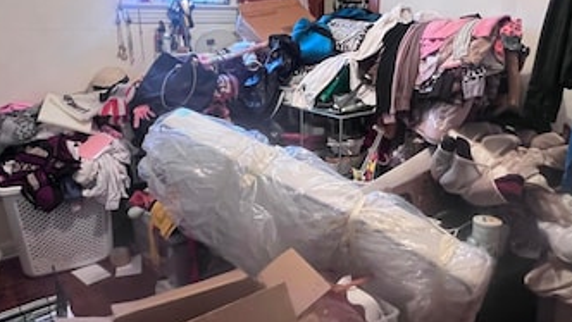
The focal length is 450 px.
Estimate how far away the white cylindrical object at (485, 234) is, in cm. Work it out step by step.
Edge pixels: (471, 226), (506, 240)
True size ≈ 13.5 cm
Size in the image = √((506 − 471)² + (240 − 226)²) = 38 px
Distance = focal length × true size / size in the image = 450 × 13.5 / 38 = 159.9 cm
